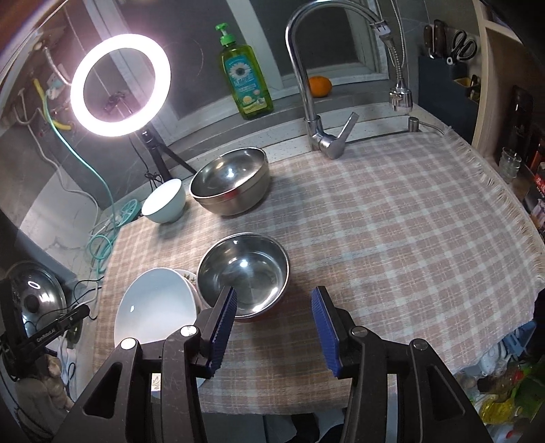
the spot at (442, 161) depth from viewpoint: 29.6 centimetres
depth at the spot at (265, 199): 36.9 centimetres
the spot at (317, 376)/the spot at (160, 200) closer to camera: the spot at (317, 376)
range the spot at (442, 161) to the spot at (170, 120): 75.0 centimetres
